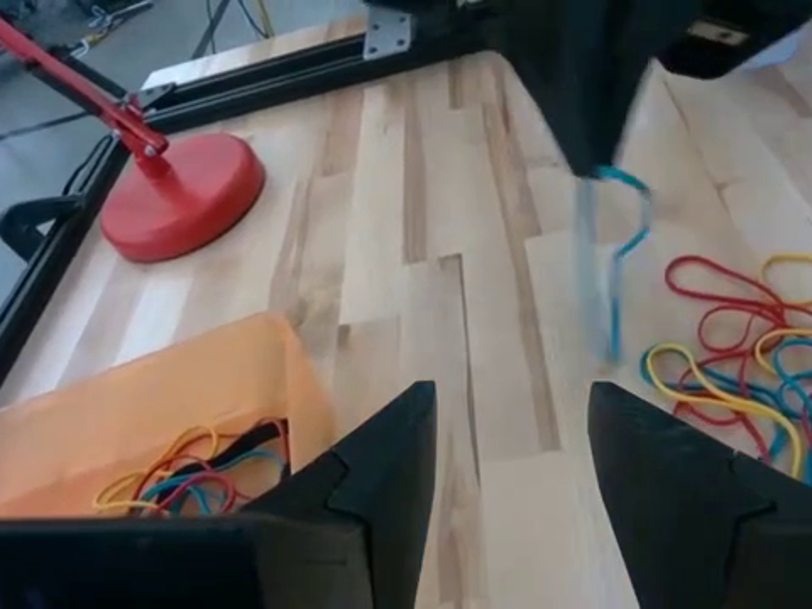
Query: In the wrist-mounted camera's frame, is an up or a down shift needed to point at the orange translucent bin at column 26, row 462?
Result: down
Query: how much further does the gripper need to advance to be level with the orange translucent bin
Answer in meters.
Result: 0.174 metres
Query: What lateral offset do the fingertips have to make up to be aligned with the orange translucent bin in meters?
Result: left: 0.271 metres
